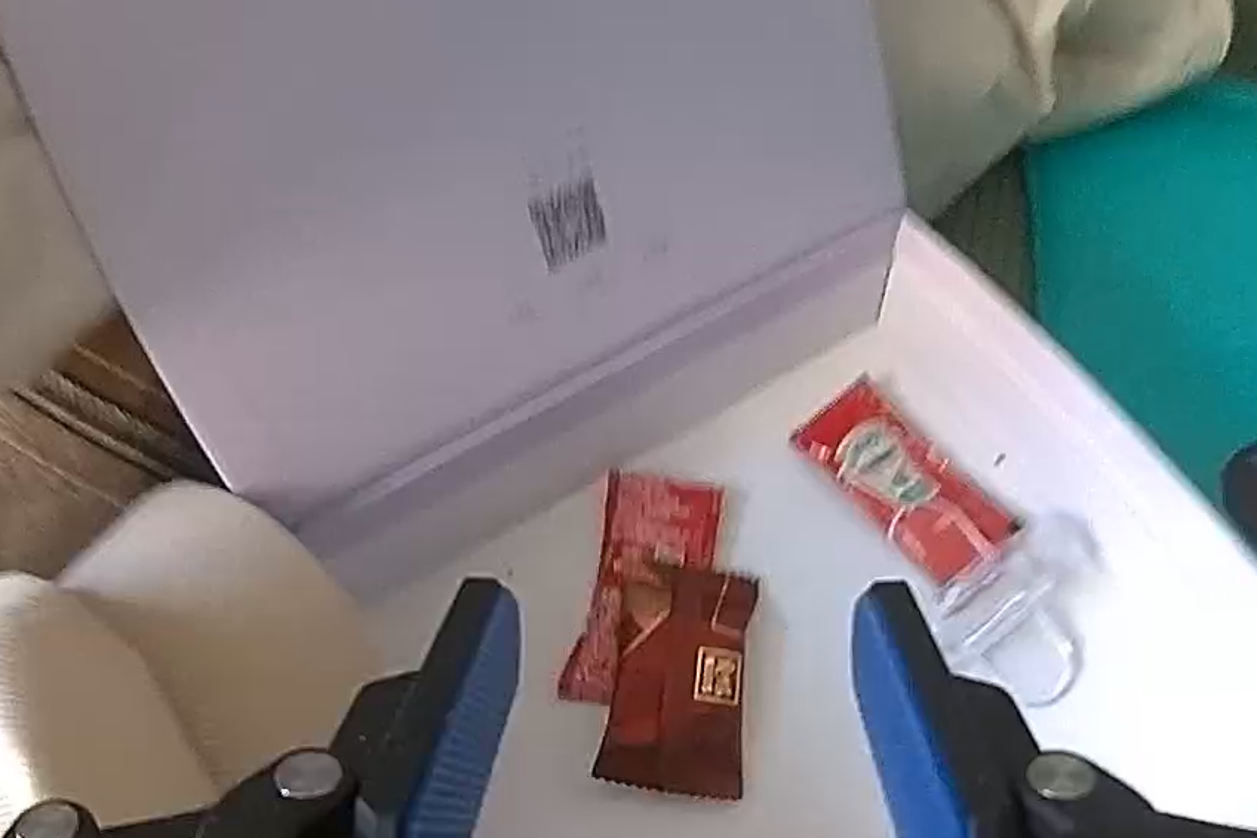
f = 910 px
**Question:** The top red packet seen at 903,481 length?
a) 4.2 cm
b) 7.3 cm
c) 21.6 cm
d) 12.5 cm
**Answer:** b

